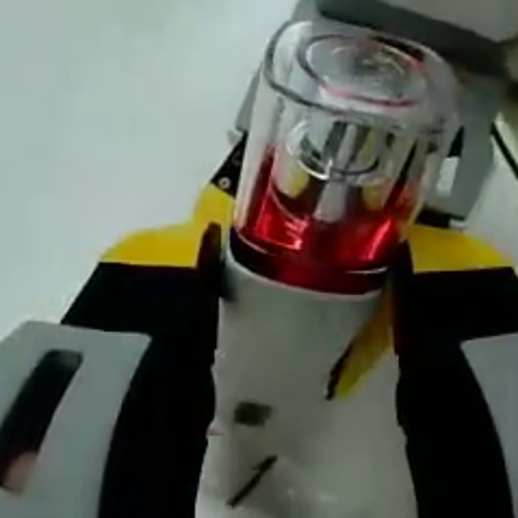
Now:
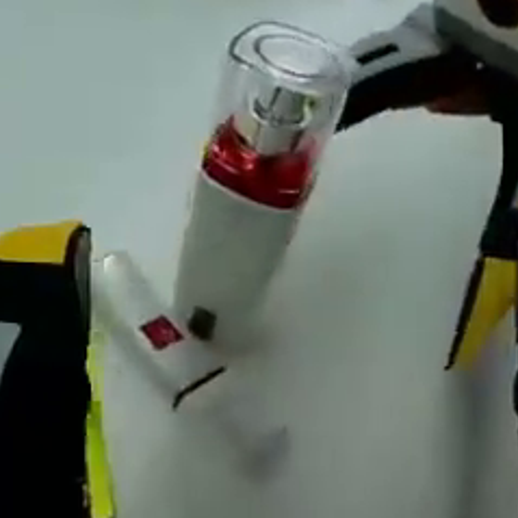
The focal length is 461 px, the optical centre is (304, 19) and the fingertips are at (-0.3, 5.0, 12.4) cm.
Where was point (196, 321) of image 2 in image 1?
[242, 415]
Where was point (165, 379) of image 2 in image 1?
[215, 486]
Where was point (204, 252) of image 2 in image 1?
[256, 347]
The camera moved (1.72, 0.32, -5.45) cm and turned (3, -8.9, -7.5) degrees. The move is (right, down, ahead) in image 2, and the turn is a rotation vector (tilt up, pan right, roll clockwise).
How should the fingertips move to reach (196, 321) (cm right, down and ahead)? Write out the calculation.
Same point in image 1: (242, 415)
Lens distortion: too large to triangulate
Estimated depth ~ 17.2 cm
Right of the camera ~ -4.9 cm
Down from the camera ~ 13.7 cm
Offset = (right, down, depth) - fingertips = (-4.9, 13.7, 17.2) - (-0.3, 5.0, 12.4) = (-4.6, 8.7, 4.8) cm
Is that point where the fingertips would close? no
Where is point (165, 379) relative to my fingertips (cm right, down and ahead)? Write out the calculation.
Same point in image 1: (215, 486)
Lens distortion: too large to triangulate
Estimated depth ~ 14.3 cm
Right of the camera ~ -5.9 cm
Down from the camera ~ 15.2 cm
Offset = (right, down, depth) - fingertips = (-5.9, 15.2, 14.3) - (-0.3, 5.0, 12.4) = (-5.6, 10.2, 1.9) cm
Is that point where the fingertips would close? no
